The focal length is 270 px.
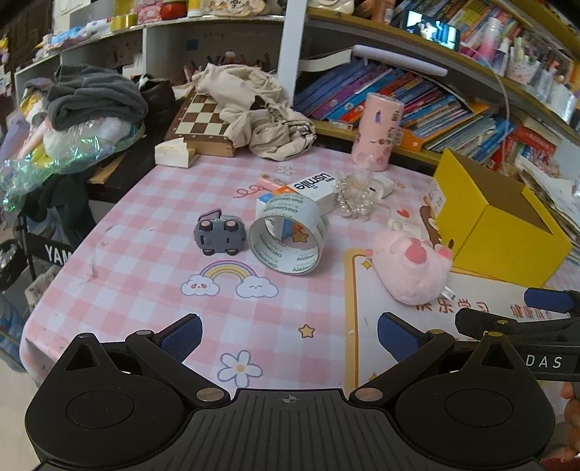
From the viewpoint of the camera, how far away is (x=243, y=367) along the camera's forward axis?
22.7 cm

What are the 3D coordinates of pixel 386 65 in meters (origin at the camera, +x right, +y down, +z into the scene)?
(0.235, -0.456, 0.521)

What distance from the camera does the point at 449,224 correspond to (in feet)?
1.28

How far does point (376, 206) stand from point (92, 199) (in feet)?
1.73

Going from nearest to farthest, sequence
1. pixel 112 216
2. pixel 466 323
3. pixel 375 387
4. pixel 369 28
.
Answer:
1. pixel 375 387
2. pixel 466 323
3. pixel 112 216
4. pixel 369 28

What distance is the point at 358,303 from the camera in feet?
0.98

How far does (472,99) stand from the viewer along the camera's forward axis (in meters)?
0.57

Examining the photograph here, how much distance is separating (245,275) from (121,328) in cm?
15.2

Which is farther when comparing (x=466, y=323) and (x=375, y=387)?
(x=466, y=323)

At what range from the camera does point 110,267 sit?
0.923 ft

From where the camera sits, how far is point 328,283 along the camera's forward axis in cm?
31.3

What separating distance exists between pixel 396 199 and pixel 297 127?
10.16 inches

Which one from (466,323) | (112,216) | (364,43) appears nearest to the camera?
(466,323)

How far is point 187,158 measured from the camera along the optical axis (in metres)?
0.45

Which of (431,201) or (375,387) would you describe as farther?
(431,201)

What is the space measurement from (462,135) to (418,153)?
6.70 inches

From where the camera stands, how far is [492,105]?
0.55 metres

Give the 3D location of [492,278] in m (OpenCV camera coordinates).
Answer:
(0.335, 0.045, 0.360)

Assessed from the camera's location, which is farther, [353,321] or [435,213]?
[435,213]

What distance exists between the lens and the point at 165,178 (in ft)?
1.43

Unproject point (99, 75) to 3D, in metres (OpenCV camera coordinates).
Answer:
(-0.360, -0.329, 0.329)

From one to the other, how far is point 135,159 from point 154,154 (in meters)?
0.04

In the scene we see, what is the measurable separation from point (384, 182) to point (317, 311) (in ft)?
0.98
